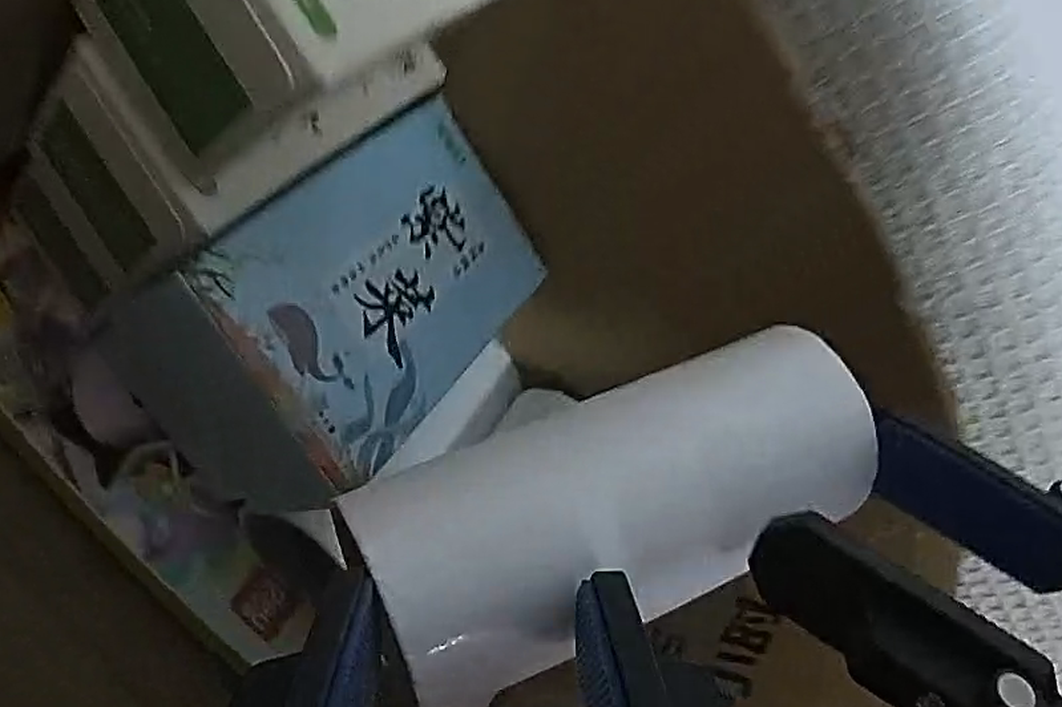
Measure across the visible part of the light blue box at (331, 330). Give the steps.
Real size ≈ 11.1 cm
Endpoints: (168, 436), (512, 214)
Size in the image = √((512 - 168)² + (436 - 214)²) = 409 px
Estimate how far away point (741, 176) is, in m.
0.188
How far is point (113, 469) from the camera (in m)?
0.213
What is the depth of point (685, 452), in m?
0.138
